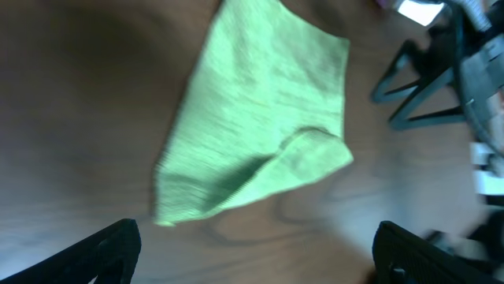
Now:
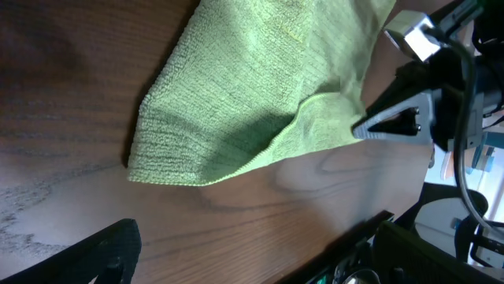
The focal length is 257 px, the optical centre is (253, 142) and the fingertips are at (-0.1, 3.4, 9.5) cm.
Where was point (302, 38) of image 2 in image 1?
[264, 101]
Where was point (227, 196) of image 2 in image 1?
[237, 231]
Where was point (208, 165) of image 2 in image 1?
[209, 204]
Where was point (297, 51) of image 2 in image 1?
[265, 110]
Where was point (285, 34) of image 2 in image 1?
[252, 101]
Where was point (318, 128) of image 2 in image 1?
[309, 160]
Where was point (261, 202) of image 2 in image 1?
[272, 235]
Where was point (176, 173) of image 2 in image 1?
[186, 212]
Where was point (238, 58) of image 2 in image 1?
[220, 127]
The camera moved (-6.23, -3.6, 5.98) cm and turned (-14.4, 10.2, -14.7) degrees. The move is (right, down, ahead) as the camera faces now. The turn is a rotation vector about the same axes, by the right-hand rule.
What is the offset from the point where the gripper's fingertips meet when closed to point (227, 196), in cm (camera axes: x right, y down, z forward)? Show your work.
Same point in image 1: (237, 231)
Lens distortion: small
With the camera's turn undone = (237, 231) rotated by (14.4, -10.2, 14.7) degrees = (179, 153)
Disparity in x = 179 − 227 = -48 px
Pixels from centre = 179 − 253 = -74 px
Depth = (focal length × move right − pixels from centre × move ahead) ÷ disparity = (257 × (-6.23) − (-74) × 5.98) ÷ (-48) = (-1601.11 − (-442.52)) ÷ (-48) = -1158.59 ÷ (-48) = 24.1 cm
Right of the camera = (x − centre x) × depth ÷ focal length = (227 − 253) × 24.1 ÷ 257 = -2.4 cm
Down from the camera = (y − centre y) × depth ÷ focal length = (196 − 142) × 24.1 ÷ 257 = 5.1 cm
Offset = (right, down, depth) − fingertips = (-2.4, 5.1, 24.1) − (-0.1, 3.4, 9.5) = (-2.3, 1.7, 14.6) cm
Is that point where the fingertips would close? no
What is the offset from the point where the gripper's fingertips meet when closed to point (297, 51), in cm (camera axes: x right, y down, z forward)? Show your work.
Same point in image 1: (265, 110)
Lens distortion: small
With the camera's turn undone = (265, 110) rotated by (14.4, -10.2, 14.7) degrees = (236, 39)
Disparity in x = 236 − 297 = -61 px
Pixels from centre = 236 − 253 = -17 px
Depth = (focal length × move right − pixels from centre × move ahead) ÷ disparity = (257 × (-6.23) − (-17) × 5.98) ÷ (-61) = (-1601.11 − (-101.66)) ÷ (-61) = -1499.45 ÷ (-61) = 24.6 cm
Right of the camera = (x − centre x) × depth ÷ focal length = (297 − 253) × 24.6 ÷ 257 = 4.2 cm
Down from the camera = (y − centre y) × depth ÷ focal length = (51 − 142) × 24.6 ÷ 257 = -8.7 cm
Offset = (right, down, depth) − fingertips = (4.2, -8.7, 24.6) − (-0.1, 3.4, 9.5) = (4.3, -12.1, 15.1) cm
Is that point where the fingertips would close? no
